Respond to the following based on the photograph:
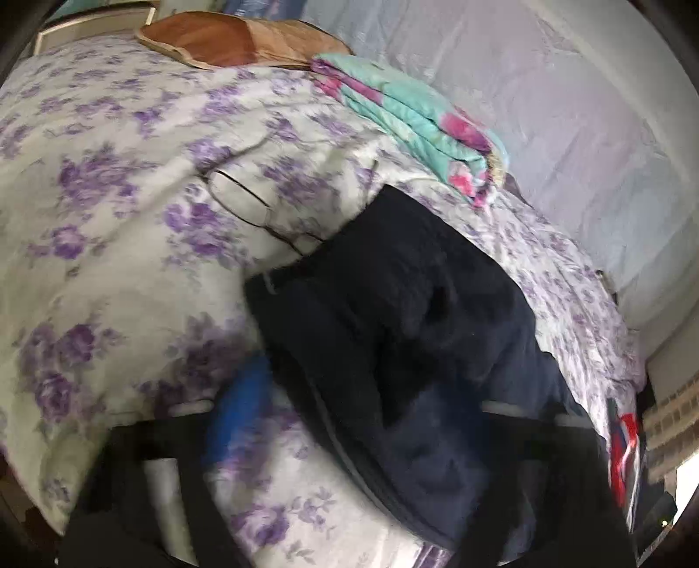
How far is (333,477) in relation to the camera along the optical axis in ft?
0.29

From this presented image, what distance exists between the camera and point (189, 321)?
0.10 meters

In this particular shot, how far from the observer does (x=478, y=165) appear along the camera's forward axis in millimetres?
371

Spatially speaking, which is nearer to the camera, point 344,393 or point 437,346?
point 344,393

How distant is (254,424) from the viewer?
0.09 meters

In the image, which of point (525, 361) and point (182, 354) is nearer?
point (182, 354)

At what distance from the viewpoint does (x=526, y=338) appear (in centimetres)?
15.9

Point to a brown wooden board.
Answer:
[227,39]

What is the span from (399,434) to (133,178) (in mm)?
197

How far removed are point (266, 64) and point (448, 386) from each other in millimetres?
535

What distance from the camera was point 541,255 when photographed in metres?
0.57

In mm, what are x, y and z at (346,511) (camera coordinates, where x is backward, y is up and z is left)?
(-82, -91, 1)

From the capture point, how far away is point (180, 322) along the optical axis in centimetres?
9.3

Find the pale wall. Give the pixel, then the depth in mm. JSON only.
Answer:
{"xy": [545, 109], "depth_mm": 484}

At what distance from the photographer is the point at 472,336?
13.2 cm

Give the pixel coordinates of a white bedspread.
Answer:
(109, 271)

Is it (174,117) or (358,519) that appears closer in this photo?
(358,519)

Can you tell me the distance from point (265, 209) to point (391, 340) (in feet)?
0.36

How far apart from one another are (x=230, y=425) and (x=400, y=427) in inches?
2.65

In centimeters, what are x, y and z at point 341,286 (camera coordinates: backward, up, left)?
(-12.0, 0.1, 0.3)
